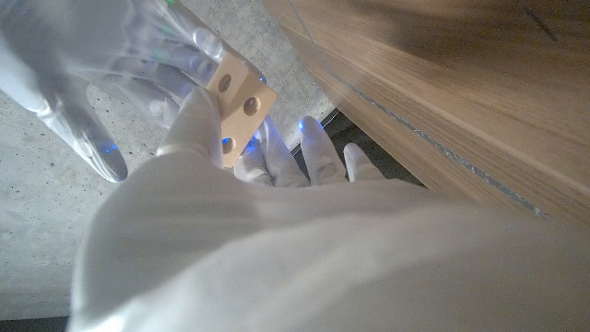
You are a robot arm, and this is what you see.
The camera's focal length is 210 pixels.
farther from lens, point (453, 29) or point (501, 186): point (501, 186)
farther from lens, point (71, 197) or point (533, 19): point (71, 197)
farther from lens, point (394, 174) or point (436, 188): point (394, 174)
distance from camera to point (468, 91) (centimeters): 16.5
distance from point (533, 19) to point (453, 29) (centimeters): 4.4
